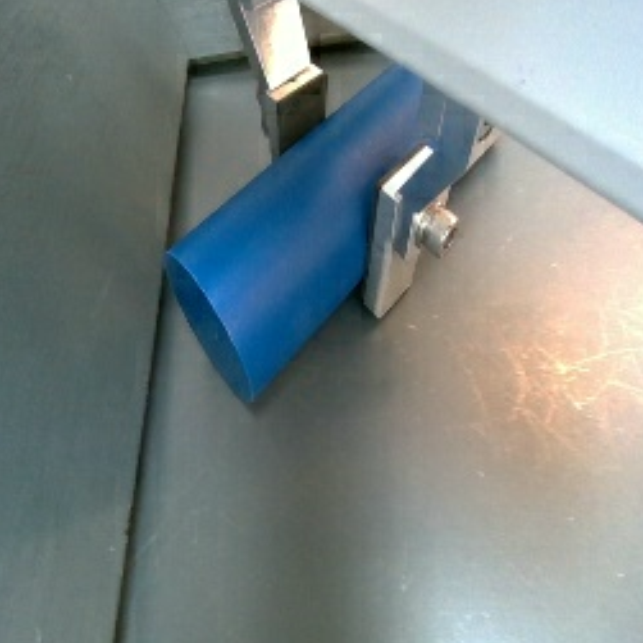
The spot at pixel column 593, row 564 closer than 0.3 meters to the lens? Yes
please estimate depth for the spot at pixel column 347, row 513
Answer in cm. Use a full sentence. From where the picture was taken, the spot at pixel column 347, row 513 is about 10.9 centimeters away.
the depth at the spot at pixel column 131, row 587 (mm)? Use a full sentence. The range from the camera to the spot at pixel column 131, row 587 is 101 millimeters.
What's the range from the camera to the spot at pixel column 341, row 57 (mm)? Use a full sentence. Looking through the camera, the spot at pixel column 341, row 57 is about 224 millimeters away.
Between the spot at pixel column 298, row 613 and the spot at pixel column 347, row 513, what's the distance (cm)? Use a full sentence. From the spot at pixel column 298, row 613 to the spot at pixel column 347, row 513 it is 2.2 centimeters.
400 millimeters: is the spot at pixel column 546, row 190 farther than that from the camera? No
